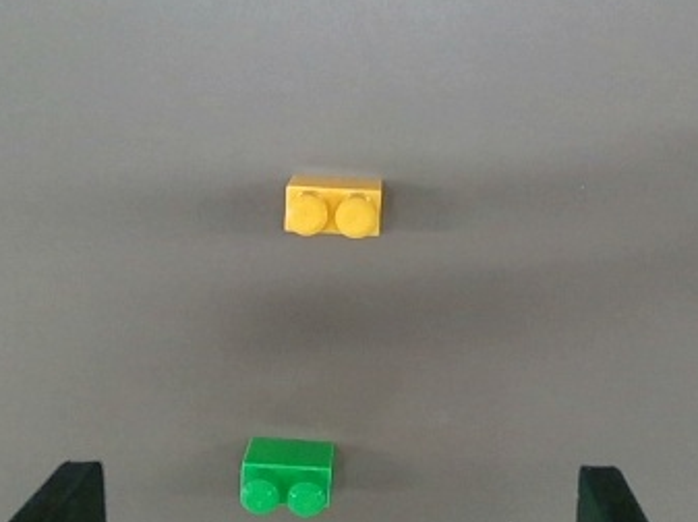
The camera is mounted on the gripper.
Taken left-right from the claw, the yellow block is located 1.6 in left.
The approach-axis offset between the TCP and the green two-stud brick is 15.2 in.
The yellow block is at a depth of 20.4 in.
